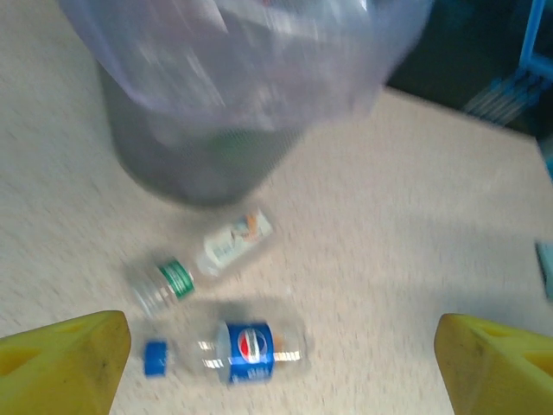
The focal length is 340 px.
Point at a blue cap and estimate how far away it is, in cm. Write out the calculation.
Position in the image: (155, 358)
Endpoints: (155, 340), (155, 376)
Size in the image = 376 − 340 = 36 px
Actual size ≈ 3.0 cm
Distance = focal length × actual size / size in the image = 340 × 3.0 / 36 = 28.3 cm
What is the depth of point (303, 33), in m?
0.171
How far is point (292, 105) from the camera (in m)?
0.202
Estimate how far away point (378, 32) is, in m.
0.187
